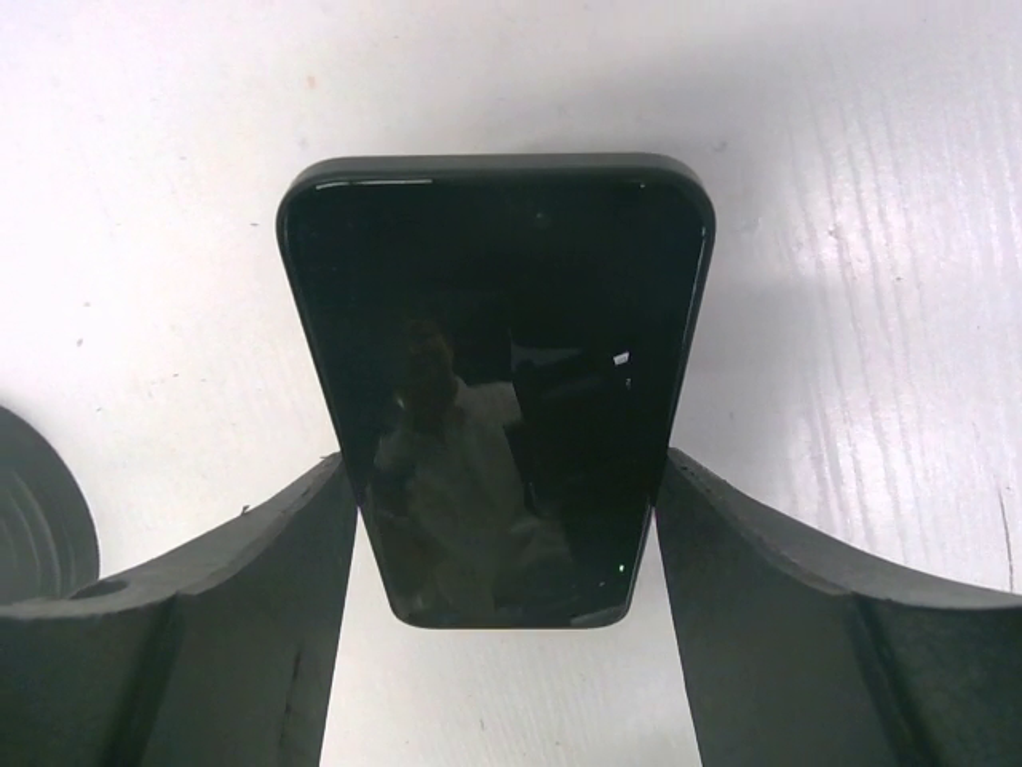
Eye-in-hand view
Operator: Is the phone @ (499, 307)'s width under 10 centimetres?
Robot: Yep
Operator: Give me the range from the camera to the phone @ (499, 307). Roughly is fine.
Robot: Around 11 centimetres
